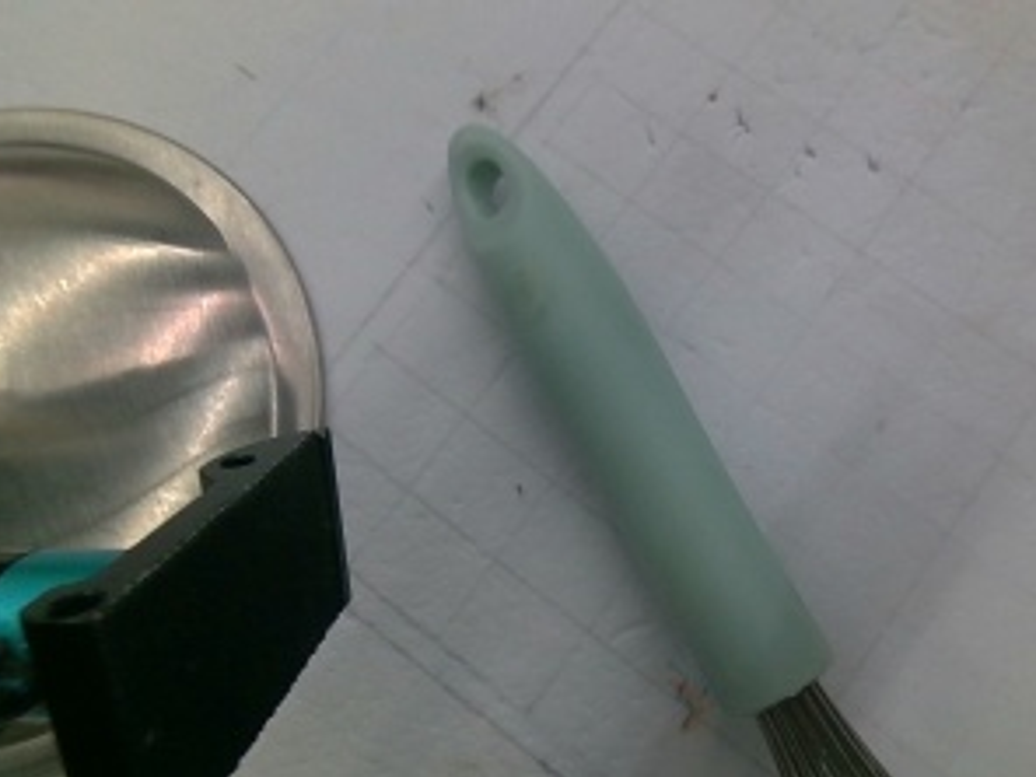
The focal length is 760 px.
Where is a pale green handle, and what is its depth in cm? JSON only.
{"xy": [694, 537], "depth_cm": 12.7}
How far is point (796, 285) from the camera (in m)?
0.157
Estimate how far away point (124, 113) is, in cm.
17.2
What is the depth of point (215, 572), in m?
0.068
